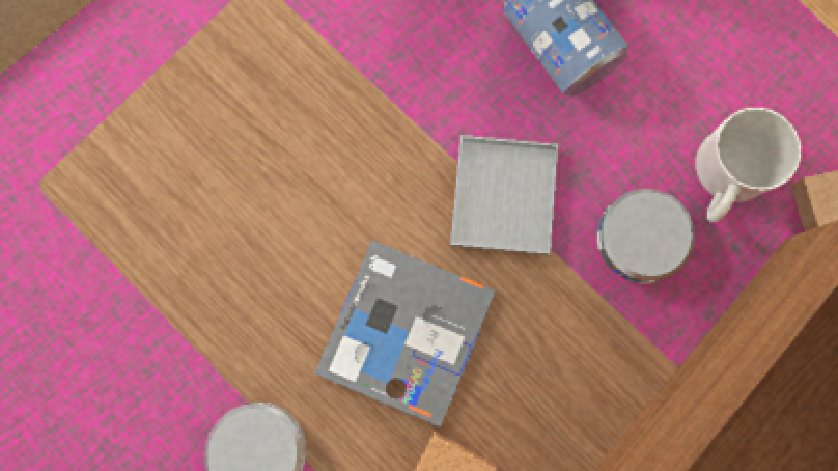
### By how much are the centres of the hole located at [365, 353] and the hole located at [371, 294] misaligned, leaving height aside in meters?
0.054 m

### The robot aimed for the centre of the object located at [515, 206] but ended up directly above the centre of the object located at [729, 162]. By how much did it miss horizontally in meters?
0.224 m

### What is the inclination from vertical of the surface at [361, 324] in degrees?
90 degrees

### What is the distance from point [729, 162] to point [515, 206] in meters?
0.209 m

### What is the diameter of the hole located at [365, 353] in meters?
0.020 m

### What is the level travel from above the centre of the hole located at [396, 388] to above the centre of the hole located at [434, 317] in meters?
0.073 m

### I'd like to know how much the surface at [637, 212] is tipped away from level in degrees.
0 degrees

